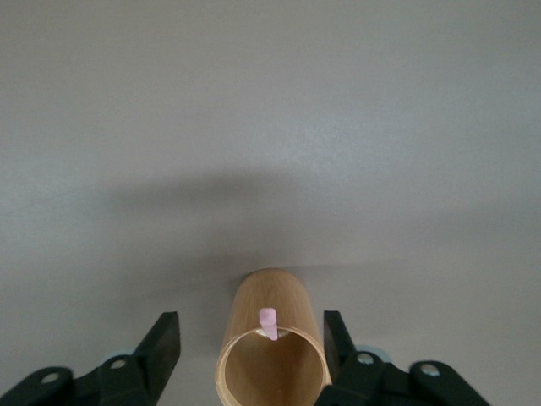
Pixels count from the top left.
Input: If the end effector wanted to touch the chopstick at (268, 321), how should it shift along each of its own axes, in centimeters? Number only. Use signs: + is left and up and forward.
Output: (-0.8, -3.3, 6.9)
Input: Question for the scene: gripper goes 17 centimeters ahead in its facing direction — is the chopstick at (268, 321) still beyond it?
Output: nope
